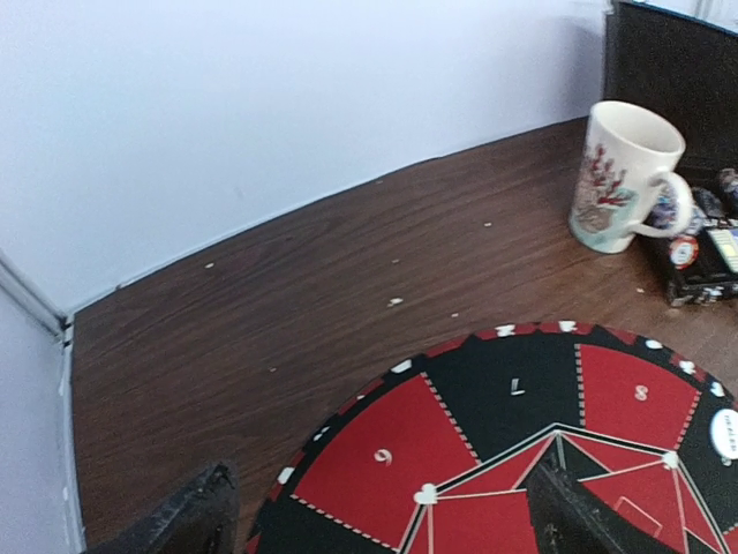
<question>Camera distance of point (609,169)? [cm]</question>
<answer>The camera is separated from point (609,169) by 29.5 cm.</answer>
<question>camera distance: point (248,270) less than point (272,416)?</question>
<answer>nope</answer>
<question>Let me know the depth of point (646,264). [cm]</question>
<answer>The distance from the camera to point (646,264) is 35.4 cm.</answer>
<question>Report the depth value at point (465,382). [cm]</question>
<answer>Point (465,382) lies at roughly 29.9 cm from the camera.</answer>
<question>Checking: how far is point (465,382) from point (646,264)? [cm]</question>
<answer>The 3D distance between point (465,382) and point (646,264) comes to 24.9 cm.</answer>
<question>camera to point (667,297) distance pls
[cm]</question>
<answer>As far as I can tell, point (667,297) is 32.5 cm from the camera.</answer>
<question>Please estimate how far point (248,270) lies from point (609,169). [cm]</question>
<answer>Between point (248,270) and point (609,169), the distance is 36.9 cm.</answer>
